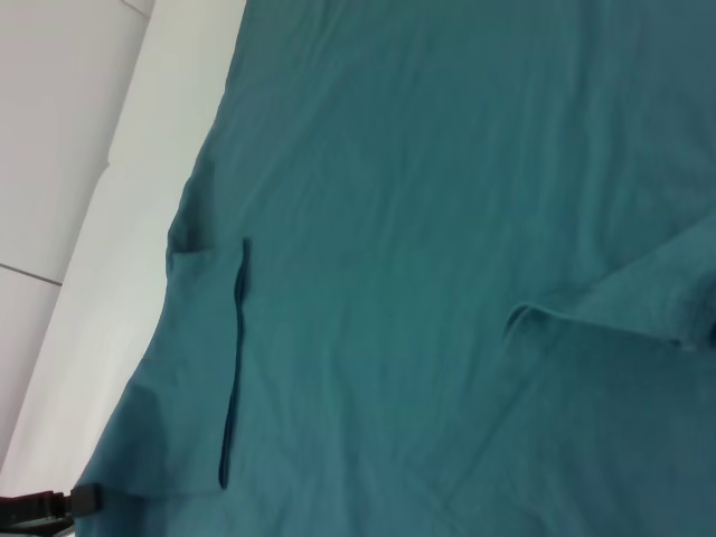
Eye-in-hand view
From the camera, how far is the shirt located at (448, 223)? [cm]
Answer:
Approx. 36.6 centimetres
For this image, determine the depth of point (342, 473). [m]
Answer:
Approx. 0.362 metres
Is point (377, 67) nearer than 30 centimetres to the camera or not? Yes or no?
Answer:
No
